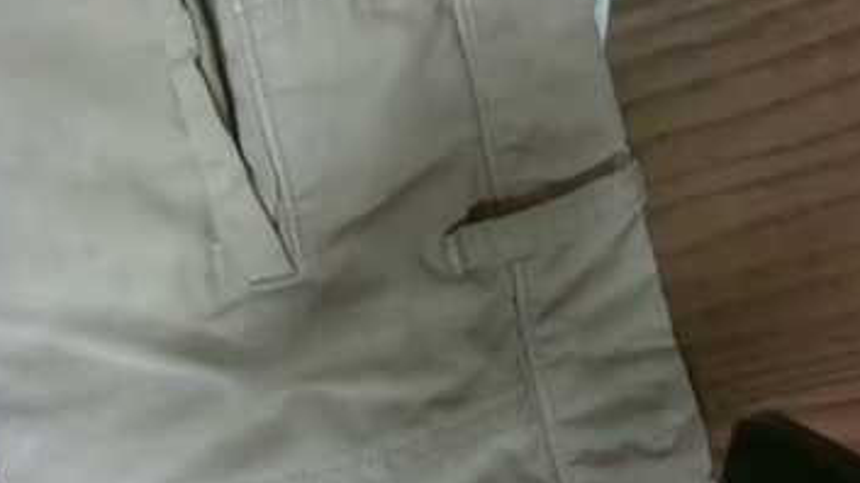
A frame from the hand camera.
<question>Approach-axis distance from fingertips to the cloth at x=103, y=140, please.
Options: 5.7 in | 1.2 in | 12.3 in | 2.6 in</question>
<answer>5.7 in</answer>
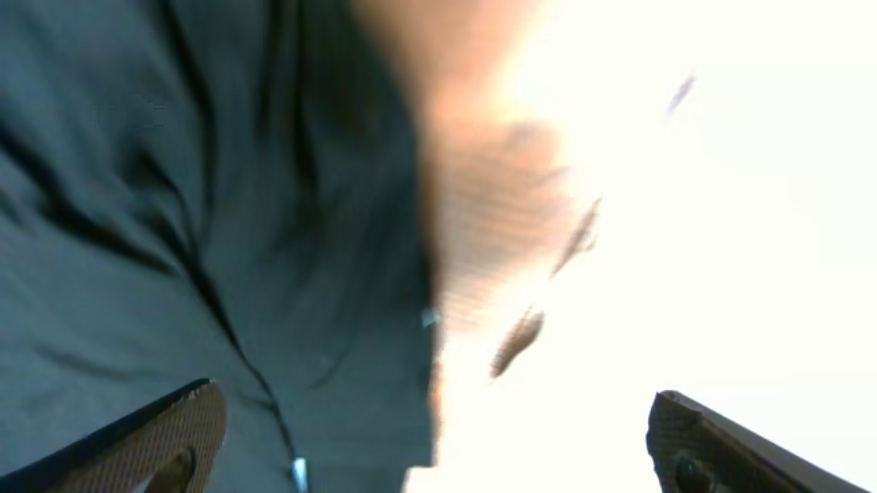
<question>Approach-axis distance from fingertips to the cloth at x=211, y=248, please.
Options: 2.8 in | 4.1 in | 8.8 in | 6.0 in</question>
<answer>4.1 in</answer>
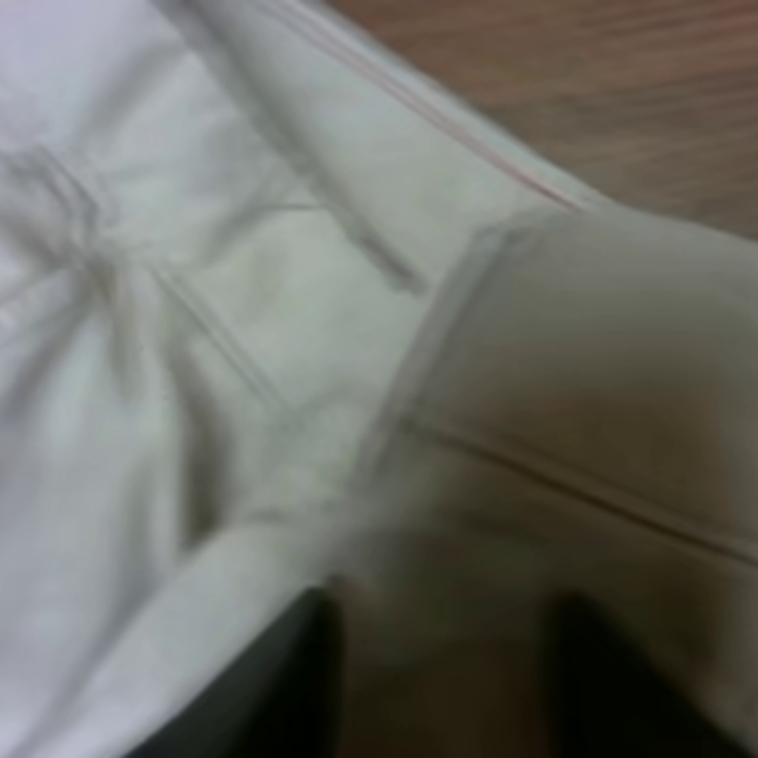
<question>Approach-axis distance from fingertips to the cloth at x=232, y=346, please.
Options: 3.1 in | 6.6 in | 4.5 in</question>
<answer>3.1 in</answer>
